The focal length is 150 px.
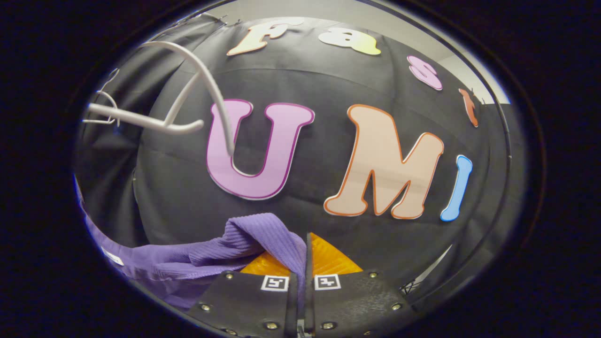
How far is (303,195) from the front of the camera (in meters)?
0.367

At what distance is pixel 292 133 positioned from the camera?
0.352 meters

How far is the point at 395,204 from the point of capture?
35.6cm

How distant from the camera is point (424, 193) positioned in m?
0.344

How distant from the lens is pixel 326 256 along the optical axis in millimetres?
90

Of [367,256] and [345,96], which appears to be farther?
[367,256]

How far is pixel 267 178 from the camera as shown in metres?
0.363

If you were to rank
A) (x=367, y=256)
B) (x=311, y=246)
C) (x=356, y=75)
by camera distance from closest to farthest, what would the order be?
1. (x=311, y=246)
2. (x=356, y=75)
3. (x=367, y=256)

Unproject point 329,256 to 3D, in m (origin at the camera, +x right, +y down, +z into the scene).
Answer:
(0.020, 0.068, 0.091)

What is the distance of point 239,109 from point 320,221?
1.356ft

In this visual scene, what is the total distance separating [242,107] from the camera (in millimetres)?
355

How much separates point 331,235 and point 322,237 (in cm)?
2.4

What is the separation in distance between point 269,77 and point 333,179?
37.2cm

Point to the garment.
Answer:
(263, 230)

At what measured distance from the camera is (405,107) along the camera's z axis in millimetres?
325

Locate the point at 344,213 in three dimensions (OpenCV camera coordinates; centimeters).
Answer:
(11.1, 12.1, 36.5)

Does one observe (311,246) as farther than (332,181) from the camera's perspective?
No

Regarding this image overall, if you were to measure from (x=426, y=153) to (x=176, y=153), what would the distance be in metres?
0.765
